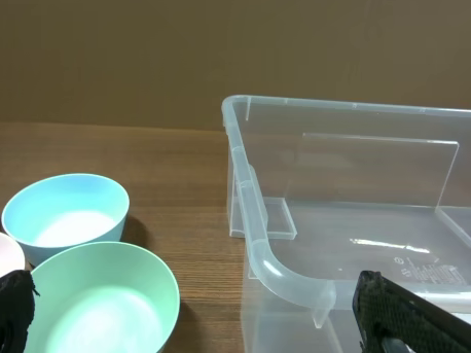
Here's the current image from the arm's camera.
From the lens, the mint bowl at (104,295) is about 0.286 m away.
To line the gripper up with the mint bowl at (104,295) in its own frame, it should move 0.078 m to the left and 0.152 m down.
